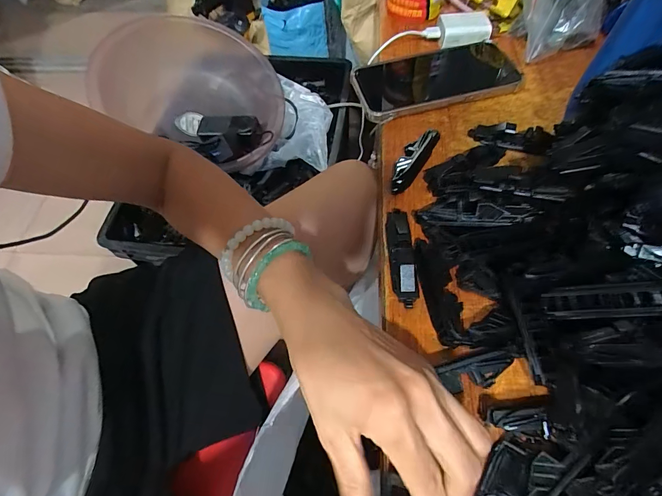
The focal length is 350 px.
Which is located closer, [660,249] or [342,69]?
[660,249]

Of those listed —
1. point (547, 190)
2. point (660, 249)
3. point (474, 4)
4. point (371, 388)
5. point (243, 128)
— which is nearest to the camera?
point (371, 388)

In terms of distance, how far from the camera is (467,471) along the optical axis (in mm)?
168

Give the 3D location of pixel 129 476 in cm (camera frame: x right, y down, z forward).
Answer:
(-17.6, 19.9, 30.8)

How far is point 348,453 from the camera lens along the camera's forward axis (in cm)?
18.0

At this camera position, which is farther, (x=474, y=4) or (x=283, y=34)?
(x=283, y=34)

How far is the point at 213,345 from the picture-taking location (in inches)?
14.10

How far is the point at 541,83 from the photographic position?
37.4cm

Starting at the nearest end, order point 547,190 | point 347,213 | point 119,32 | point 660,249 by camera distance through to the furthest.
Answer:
1. point 660,249
2. point 547,190
3. point 347,213
4. point 119,32

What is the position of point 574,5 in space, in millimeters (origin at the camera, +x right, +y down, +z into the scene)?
(241, -240, 352)

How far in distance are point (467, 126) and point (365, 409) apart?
297 millimetres

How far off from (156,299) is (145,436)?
0.403 feet

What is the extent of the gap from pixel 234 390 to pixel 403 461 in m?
0.27

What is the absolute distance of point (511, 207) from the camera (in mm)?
273

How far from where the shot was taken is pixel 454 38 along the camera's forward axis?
0.39m

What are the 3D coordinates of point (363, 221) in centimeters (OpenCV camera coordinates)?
(3.1, -2.5, 34.6)

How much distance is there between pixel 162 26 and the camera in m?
0.80

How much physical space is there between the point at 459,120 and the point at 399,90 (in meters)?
0.21

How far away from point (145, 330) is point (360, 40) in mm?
556

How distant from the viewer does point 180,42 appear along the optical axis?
818 millimetres

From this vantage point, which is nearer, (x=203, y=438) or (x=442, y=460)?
(x=442, y=460)

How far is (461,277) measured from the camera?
267mm

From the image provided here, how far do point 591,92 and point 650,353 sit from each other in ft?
0.64
